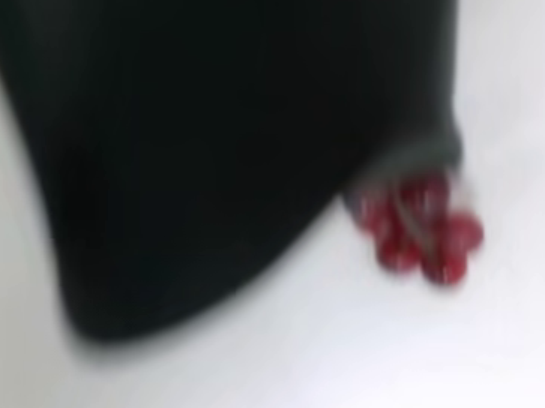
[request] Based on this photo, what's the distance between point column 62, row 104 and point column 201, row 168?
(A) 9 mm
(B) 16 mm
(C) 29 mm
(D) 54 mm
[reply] D
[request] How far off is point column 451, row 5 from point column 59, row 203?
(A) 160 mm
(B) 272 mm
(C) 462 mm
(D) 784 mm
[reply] A
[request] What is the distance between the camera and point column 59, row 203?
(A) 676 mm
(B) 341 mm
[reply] B
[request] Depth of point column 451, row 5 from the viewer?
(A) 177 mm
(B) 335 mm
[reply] B
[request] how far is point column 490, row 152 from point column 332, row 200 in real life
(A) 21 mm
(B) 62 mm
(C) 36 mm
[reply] B
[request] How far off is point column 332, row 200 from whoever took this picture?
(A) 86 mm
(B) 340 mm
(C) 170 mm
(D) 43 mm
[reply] B
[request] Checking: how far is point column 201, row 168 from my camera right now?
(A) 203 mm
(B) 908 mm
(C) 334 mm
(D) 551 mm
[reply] C
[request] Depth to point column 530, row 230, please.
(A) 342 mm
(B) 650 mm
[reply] A
